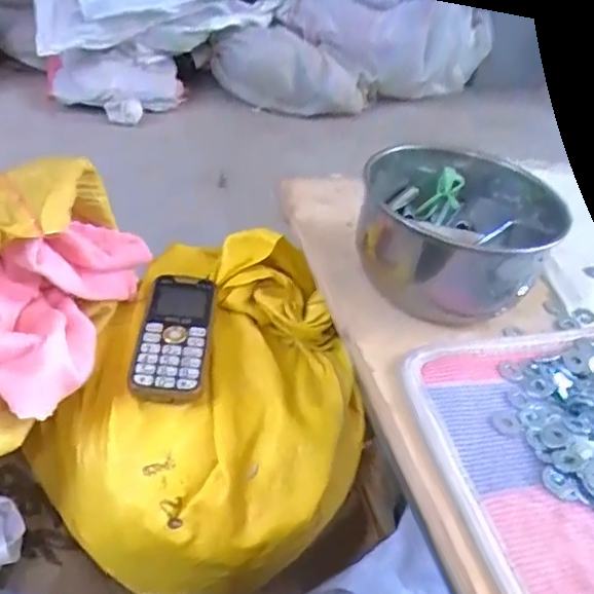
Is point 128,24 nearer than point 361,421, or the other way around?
point 361,421

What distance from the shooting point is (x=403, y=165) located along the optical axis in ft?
1.685

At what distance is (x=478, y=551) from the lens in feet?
1.089

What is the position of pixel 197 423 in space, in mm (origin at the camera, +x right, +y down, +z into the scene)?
(-77, 98, 455)

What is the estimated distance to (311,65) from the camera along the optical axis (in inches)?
103.92

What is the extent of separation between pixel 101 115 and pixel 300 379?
4.950 feet

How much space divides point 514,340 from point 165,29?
224.3 centimetres

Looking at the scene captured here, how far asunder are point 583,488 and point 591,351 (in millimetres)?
136

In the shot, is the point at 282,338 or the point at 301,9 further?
the point at 301,9

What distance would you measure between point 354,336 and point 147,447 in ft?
0.601

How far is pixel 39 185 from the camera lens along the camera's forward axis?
0.452m

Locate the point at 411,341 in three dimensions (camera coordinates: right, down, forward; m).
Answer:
(0.089, 0.035, 0.458)

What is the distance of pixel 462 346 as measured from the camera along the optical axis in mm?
456

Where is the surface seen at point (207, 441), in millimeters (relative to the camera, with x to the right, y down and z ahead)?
(-68, 110, 446)

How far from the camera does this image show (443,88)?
8.768ft

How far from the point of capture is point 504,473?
1.223ft

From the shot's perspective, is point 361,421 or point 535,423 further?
point 361,421

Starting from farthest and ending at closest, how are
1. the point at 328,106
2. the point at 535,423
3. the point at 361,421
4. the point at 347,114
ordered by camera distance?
1. the point at 328,106
2. the point at 347,114
3. the point at 361,421
4. the point at 535,423

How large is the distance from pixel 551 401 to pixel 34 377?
1.215 feet

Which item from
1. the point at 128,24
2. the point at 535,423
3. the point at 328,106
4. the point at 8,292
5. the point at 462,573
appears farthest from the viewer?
the point at 328,106

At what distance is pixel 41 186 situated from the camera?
45.3cm

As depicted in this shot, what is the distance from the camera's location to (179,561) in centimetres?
42.6

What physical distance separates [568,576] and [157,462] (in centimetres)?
27.7
